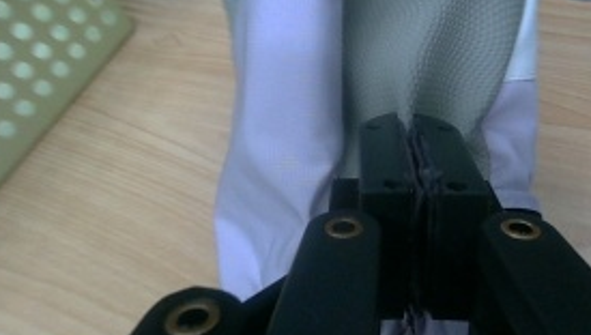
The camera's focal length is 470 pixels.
1. Depth of pixel (282, 138) from the viewer (centimetres)?
Approximately 11.6 centimeters.
2. how far behind pixel (226, 142), depth-wise, is pixel (147, 37) (centimetres)?
Around 6.5 centimeters, I think.
3. What is the depth value of pixel (224, 59) (centimetres)?
29.2 centimeters.
